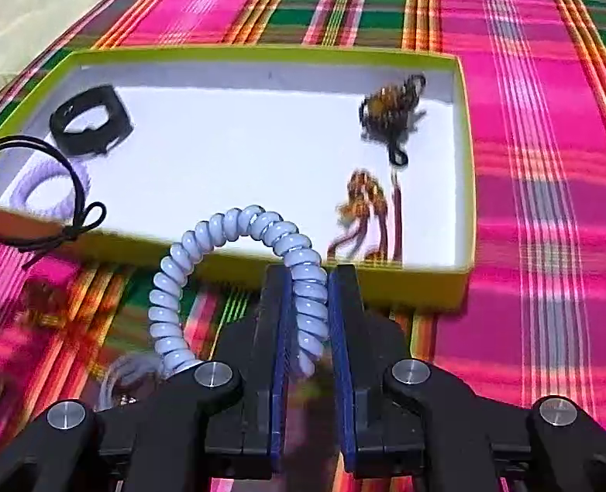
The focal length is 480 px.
* **depth excess of the spot at pixel 62,247 over the spot at pixel 377,385:** 15 cm
* **far object the spot at pixel 466,225 vs the spot at pixel 553,194:** the spot at pixel 553,194
* **estimated 3D distance, the spot at pixel 377,385 to the spot at pixel 128,431:** 4 cm
